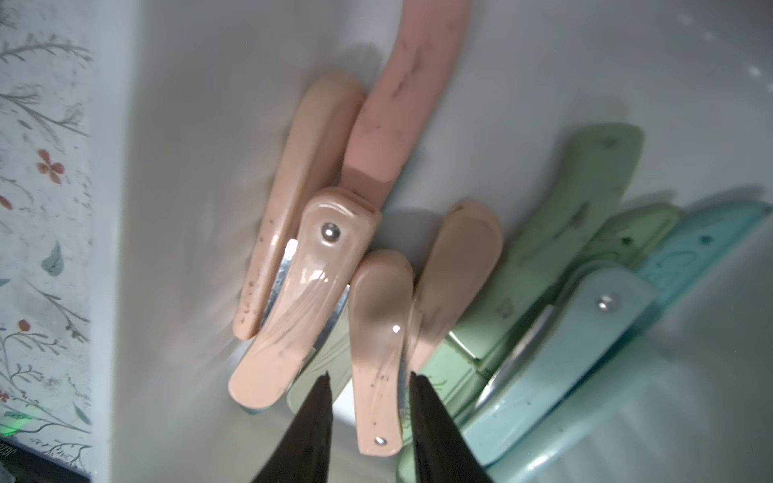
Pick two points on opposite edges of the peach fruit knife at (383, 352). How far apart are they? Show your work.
Actual span ≈ 2.0 cm
Edges: (350, 350), (404, 354)
Span in pixels = √((404 − 350)² + (354 − 350)²) = 54 px
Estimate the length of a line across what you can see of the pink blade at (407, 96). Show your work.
Actual span ≈ 1.8 cm
Edges: (375, 84), (436, 108)
Span in pixels = √((436 − 375)² + (108 − 84)²) = 66 px
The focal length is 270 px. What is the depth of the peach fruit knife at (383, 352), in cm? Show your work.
Distance = focal length × actual span / span in pixels = 270 × 2.0 / 54 = 10.0 cm
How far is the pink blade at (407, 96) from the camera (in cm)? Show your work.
Distance = focal length × actual span / span in pixels = 270 × 1.8 / 66 = 7.4 cm
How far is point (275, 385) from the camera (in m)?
0.106
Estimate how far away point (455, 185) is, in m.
0.095
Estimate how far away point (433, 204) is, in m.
0.098
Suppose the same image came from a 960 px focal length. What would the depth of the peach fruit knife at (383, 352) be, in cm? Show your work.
Distance = focal length × actual span / span in pixels = 960 × 2.0 / 54 = 35.6 cm
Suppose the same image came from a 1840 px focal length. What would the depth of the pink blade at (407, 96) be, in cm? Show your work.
Distance = focal length × actual span / span in pixels = 1840 × 1.8 / 66 = 50.2 cm
